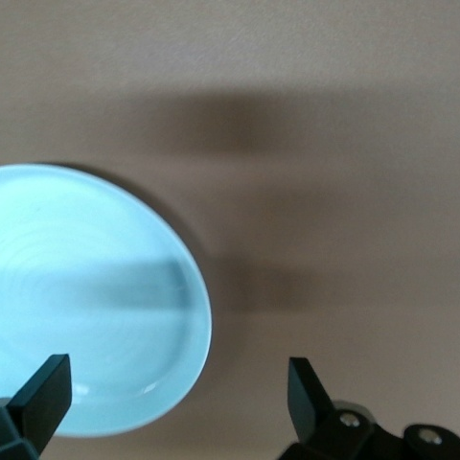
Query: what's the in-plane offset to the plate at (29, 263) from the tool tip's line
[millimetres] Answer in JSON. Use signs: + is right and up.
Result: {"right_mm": -98, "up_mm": 33}
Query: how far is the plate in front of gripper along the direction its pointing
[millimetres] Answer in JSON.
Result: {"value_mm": 68}
